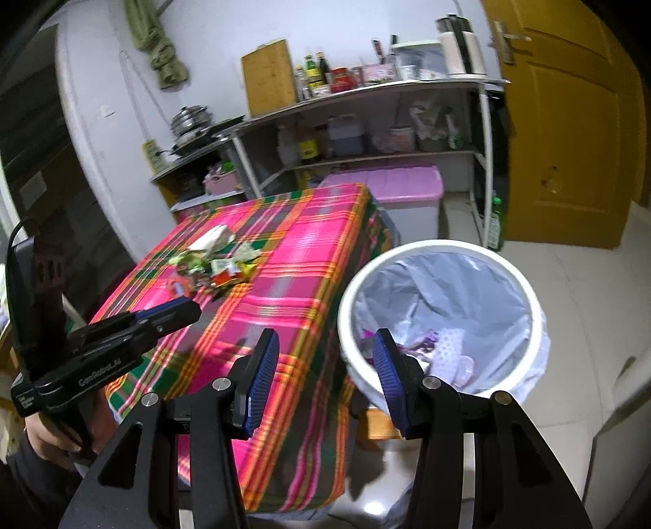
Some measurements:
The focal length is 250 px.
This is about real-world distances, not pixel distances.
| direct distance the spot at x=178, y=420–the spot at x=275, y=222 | 17.6 inches. |
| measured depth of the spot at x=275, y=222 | 18.9 inches. |
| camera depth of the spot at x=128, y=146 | 39.8 inches. |
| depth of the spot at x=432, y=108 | 31.6 inches. |
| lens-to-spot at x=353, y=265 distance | 14.8 inches. |
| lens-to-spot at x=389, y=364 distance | 3.7 inches. |
